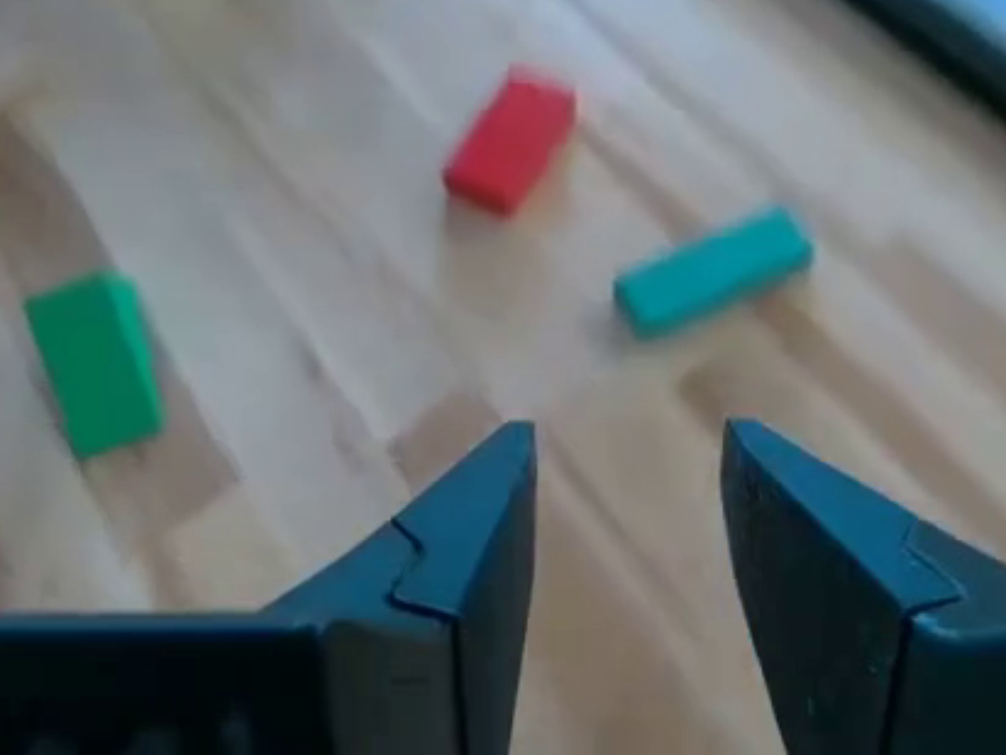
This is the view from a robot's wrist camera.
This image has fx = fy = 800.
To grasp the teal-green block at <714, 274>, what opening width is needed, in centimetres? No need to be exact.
Probably around 3 centimetres.
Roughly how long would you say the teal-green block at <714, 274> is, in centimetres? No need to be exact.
Somewhere around 8 centimetres.
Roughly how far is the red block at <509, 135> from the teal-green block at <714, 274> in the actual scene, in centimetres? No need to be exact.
Straight line: 10 centimetres.
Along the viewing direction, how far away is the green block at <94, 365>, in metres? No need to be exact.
It's roughly 0.28 metres from the lens.
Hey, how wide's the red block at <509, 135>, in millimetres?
Somewhere near 35 millimetres.
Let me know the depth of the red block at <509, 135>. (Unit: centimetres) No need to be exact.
Around 32 centimetres.
